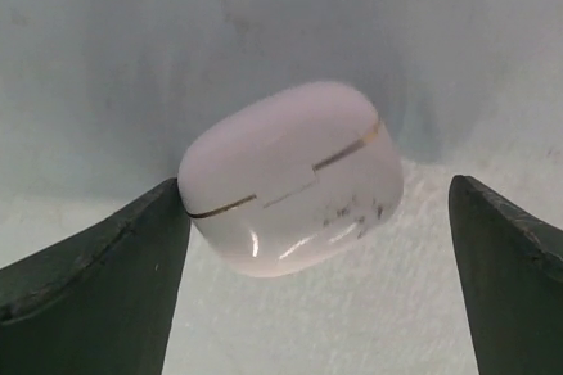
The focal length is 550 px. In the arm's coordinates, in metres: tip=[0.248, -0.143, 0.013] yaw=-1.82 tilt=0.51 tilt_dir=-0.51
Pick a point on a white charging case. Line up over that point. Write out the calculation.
White charging case: at (288, 172)
Spot straight below the gripper: (316, 188)
Gap right in the image: about -0.009 m
Gap up in the image: about 0.010 m
Image right, in the arm's axes = (cos(yaw), sin(yaw)) = (cos(-1.82), sin(-1.82)) = (-0.247, -0.969)
Image up, in the arm's axes = (-sin(yaw), cos(yaw)) = (0.969, -0.247)
Move = gap right * image right + gap up * image up = -0.009 * (-0.247, -0.969) + 0.010 * (0.969, -0.247) = (0.012, 0.006) m
New position = tip + move = (0.248, -0.143) + (0.012, 0.006) = (0.260, -0.137) m
Distance to move = sqrt(0.012^2 + 0.006^2) = 0.013 m
Lined up before moving (within 0.02 m)? 0.013 < 0.02, so yes
